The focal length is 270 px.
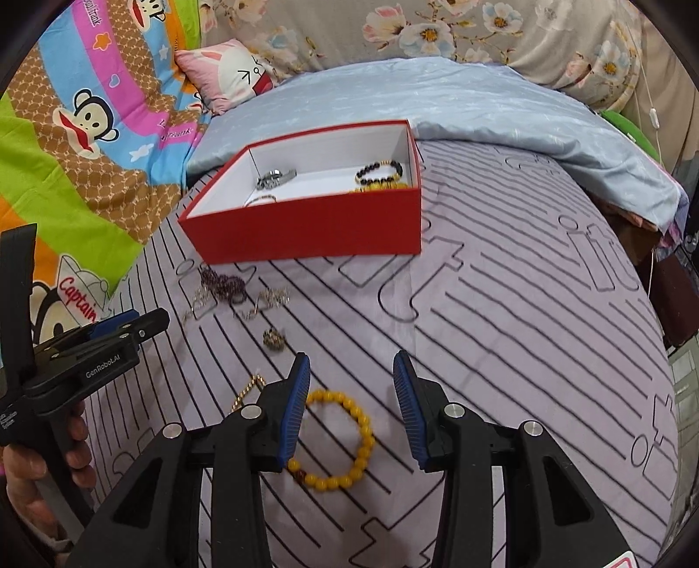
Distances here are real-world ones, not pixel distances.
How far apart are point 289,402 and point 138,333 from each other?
5.77 inches

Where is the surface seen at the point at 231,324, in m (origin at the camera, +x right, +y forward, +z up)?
(-0.104, 0.219, -0.026)

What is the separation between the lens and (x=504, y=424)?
0.135m

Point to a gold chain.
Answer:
[246,391]

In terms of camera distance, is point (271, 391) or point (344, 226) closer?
point (271, 391)

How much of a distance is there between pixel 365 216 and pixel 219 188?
202mm

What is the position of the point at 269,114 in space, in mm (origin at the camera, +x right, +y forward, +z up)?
(-198, 531, 437)

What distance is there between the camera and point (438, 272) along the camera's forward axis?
0.214 meters

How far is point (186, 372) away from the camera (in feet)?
0.647

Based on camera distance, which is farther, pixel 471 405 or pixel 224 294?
pixel 224 294

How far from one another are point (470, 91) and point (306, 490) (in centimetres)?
79.2

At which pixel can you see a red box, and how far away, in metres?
(315, 227), 0.215 metres

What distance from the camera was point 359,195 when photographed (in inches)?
7.31

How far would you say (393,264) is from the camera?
227mm

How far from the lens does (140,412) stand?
0.175 m

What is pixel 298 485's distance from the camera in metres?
0.135

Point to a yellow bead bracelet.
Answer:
(349,437)

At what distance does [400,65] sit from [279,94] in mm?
473

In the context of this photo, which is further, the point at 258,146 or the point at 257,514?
the point at 258,146

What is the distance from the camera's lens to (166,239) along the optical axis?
330mm
